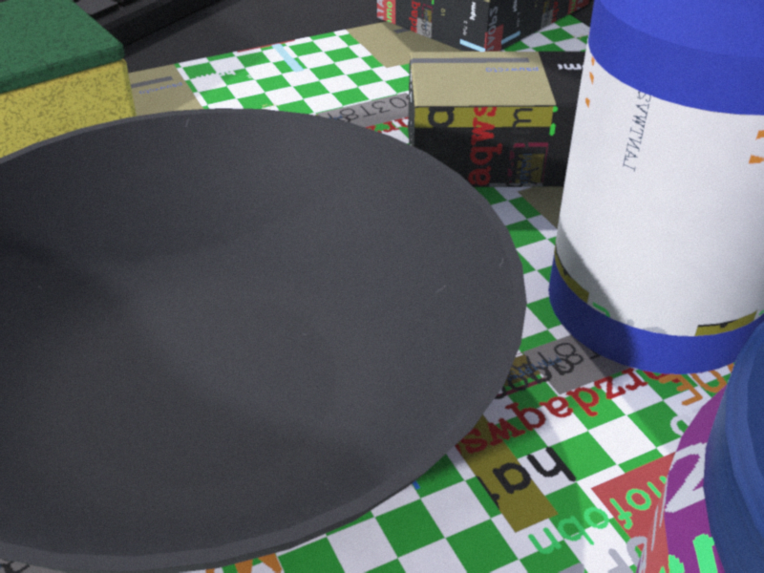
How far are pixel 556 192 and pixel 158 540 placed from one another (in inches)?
7.54

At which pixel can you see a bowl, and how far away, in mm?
(235, 334), 261 mm

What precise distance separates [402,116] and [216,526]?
8.19 inches

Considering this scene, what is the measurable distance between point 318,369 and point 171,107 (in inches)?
6.69

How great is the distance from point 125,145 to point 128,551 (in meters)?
0.137

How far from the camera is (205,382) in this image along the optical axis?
24.6cm

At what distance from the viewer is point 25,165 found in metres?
0.265

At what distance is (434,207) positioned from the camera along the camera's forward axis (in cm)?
26.0

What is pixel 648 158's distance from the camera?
21.7 centimetres

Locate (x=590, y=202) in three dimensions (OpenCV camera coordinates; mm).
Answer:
(55, -22, 239)

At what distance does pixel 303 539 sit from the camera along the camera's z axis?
0.167 metres

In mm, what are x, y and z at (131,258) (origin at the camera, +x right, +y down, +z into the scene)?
(-77, -9, 277)

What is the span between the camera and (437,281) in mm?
251

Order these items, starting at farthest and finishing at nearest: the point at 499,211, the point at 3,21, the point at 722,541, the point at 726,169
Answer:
1. the point at 3,21
2. the point at 499,211
3. the point at 726,169
4. the point at 722,541

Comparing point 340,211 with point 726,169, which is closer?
point 726,169

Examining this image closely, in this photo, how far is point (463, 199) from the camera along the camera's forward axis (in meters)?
0.250

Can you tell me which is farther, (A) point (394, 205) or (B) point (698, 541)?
(A) point (394, 205)

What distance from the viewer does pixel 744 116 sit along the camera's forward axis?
0.661 feet
